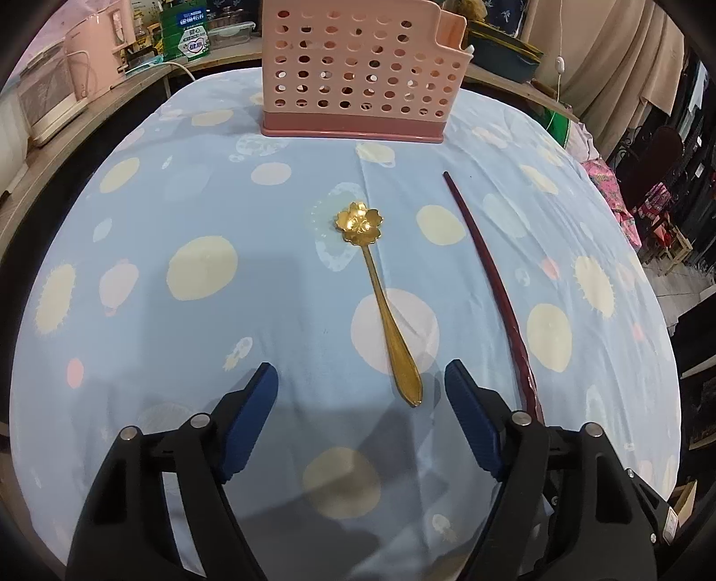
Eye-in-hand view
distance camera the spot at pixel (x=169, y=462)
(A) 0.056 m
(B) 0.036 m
A
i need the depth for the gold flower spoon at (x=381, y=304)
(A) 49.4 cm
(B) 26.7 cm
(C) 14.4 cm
C
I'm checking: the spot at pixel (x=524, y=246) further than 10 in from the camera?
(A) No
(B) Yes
A
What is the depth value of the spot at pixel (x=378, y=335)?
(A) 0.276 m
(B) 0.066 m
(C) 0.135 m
C
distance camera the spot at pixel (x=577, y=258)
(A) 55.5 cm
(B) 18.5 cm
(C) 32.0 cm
B
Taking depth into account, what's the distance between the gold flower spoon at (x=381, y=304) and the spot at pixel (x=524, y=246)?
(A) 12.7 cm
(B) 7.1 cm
A
